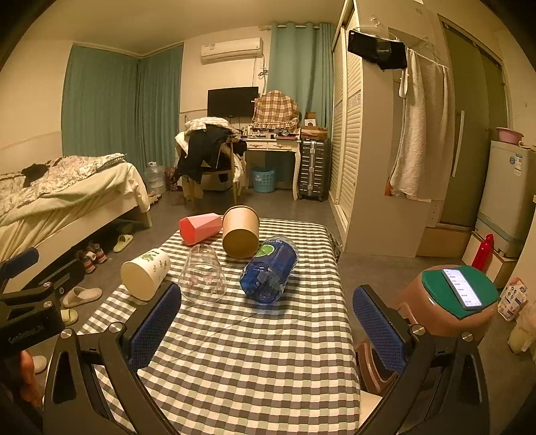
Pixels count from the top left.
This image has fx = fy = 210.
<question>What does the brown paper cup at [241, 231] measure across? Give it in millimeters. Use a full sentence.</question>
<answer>From the image, the width of the brown paper cup at [241, 231] is estimated at 72 mm.</answer>
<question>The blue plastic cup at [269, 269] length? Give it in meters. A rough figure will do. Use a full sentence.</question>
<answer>Physically, the blue plastic cup at [269, 269] is about 0.12 m in length.</answer>
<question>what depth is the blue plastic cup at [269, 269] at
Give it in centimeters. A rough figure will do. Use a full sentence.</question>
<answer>From the lens, the blue plastic cup at [269, 269] is about 29 cm away.</answer>
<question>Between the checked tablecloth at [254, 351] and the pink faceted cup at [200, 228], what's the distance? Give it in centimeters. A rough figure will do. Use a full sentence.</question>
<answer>The estimated distance from the pink faceted cup at [200, 228] to the checked tablecloth at [254, 351] is 30 cm.</answer>
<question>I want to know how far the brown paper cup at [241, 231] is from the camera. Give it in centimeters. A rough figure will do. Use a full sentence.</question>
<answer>The brown paper cup at [241, 231] appears at a camera distance of 39 cm.</answer>
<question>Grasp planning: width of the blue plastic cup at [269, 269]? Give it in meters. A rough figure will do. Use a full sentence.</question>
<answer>The breadth of the blue plastic cup at [269, 269] is about 0.06 m.</answer>
